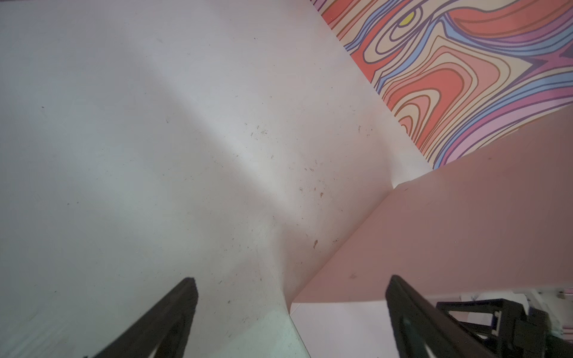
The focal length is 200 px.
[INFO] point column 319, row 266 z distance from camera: 0.227 meters.
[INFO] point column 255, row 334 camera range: 0.167 meters.
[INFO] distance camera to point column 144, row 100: 0.184 meters.
